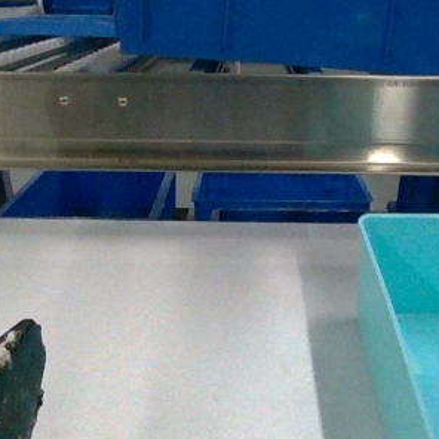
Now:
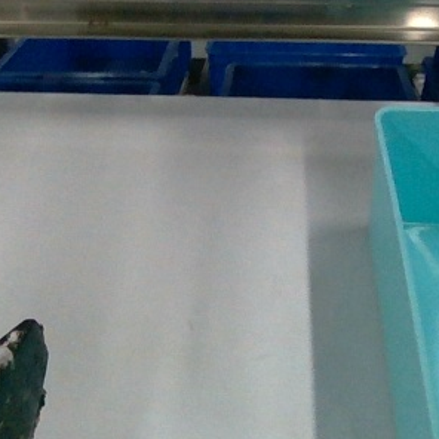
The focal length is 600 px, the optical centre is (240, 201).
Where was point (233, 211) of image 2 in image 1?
[242, 308]
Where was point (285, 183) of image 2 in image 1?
[284, 286]
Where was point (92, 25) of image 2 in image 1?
[124, 159]
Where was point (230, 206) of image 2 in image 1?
[239, 305]
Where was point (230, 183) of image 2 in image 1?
[238, 287]
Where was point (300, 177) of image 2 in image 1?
[296, 282]
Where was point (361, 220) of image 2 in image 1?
[350, 314]
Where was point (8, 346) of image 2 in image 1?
on the gripper
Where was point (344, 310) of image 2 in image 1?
[343, 383]
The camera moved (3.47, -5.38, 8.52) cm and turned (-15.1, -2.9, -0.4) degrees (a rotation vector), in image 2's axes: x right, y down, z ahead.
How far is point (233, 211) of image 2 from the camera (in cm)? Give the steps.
Same point in image 1: (242, 308)
Lens distortion: small
Corrected for the turn = (242, 308) rotated by (15.1, 2.9, 0.4) degrees = (272, 149)
Shift in y = 149 - 211 = -62 px
Pixels from centre = 149 - 201 = -52 px
Depth = (focal length × move down - pixels from centre × move ahead) / shift = (600 × (-5.38) - (-52) × 8.52) / (-62) = (-3228 - (-443.04)) / (-62) = -2784.96 / (-62) = 44.9 cm
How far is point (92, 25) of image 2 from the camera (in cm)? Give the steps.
Same point in image 1: (124, 159)
Lens distortion: small
Corrected for the turn = (124, 159) rotated by (15.1, 2.9, 0.4) degrees = (151, -6)
Shift in x = 151 - 92 = 59 px
Pixels from centre = 151 - 240 = -89 px
Depth = (focal length × move right - pixels from centre × move ahead) / shift = (600 × 3.47 - (-89) × 8.52) / 59 = (2082 - (-758.28)) / 59 = 2840.28 / 59 = 48.1 cm
